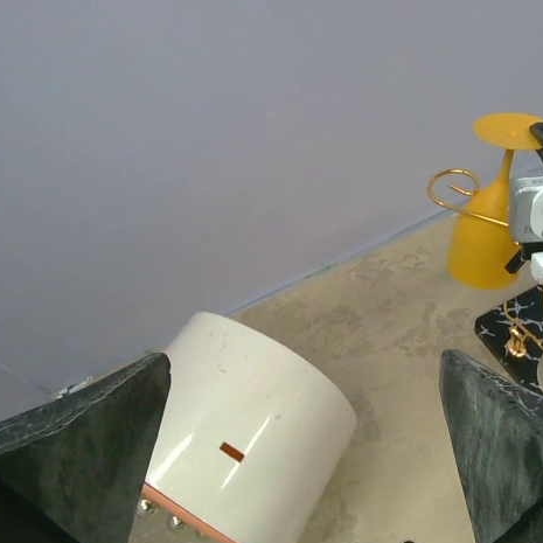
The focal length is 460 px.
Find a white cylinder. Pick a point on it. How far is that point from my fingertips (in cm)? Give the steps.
Where the fingertips would meet: pixel (302, 360), depth ≈ 14.8 cm
White cylinder: pixel (256, 431), depth ≈ 40.6 cm
Ahead = object depth - fingertip depth = 40.6 - 14.8 = 25.8 cm
Right of the fingertips ≈ -5.6 cm
Down from the fingertips ≈ 10.7 cm
Total distance = sqrt(ahead^2 + right^2 + down^2) = sqrt(25.8^2 + (-5.6)^2 + 10.7^2) = 28.5 cm
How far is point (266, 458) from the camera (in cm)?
40.4
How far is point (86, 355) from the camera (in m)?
0.726
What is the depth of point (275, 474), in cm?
40.7
